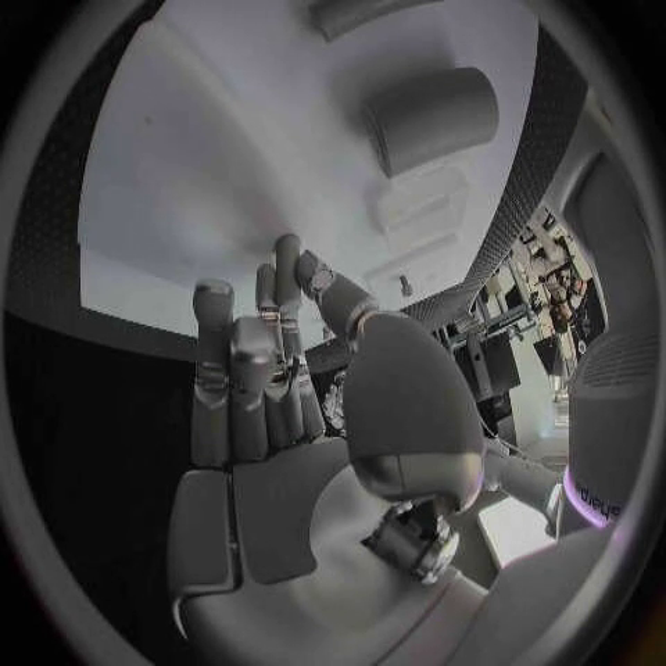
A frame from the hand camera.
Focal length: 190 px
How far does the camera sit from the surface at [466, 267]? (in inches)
Roughly 9.5 inches from the viewpoint.
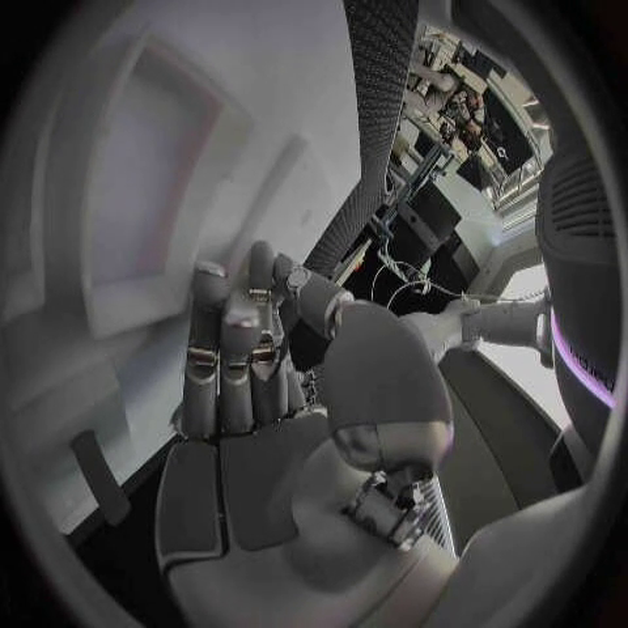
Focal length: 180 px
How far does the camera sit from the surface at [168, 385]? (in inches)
Roughly 4.7 inches from the viewpoint.
